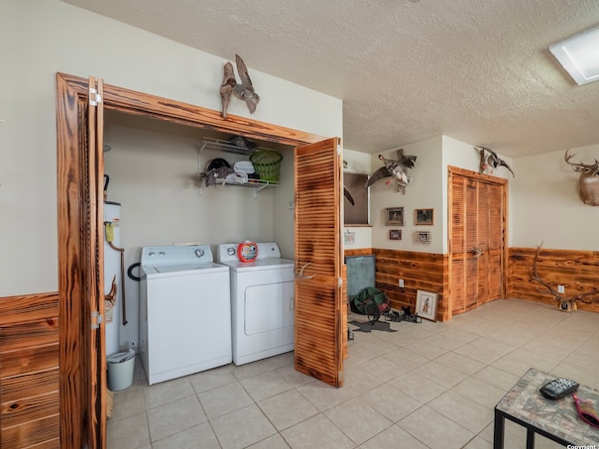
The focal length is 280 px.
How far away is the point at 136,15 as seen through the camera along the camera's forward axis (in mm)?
1611

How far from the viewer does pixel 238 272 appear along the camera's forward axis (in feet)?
8.32

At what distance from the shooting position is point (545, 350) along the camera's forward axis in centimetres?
294

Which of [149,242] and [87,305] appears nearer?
[87,305]

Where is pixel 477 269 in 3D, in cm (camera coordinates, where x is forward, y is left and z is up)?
(441, -276, -69)

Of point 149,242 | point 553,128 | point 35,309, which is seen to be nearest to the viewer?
point 35,309

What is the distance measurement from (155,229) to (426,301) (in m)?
3.56

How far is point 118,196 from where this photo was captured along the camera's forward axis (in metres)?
2.72

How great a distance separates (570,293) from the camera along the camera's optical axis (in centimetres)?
439

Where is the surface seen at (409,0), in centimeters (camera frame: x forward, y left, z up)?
(147, -57, 118)

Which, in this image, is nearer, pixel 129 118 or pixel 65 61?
pixel 65 61

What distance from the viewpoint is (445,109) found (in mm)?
2946

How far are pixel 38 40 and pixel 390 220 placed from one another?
4188mm

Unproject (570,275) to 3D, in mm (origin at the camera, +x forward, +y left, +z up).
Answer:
(4389, -4163, -774)

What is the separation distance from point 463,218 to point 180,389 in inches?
160

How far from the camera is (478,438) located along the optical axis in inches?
68.2

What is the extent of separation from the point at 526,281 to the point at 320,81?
4.93 m

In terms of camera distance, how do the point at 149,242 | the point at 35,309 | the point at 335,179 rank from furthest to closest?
the point at 149,242 → the point at 335,179 → the point at 35,309

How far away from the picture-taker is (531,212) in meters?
4.79

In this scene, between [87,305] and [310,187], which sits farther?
[310,187]

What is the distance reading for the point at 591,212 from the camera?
13.7 ft

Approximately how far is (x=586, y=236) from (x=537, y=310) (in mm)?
1330

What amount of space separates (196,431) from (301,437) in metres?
0.66
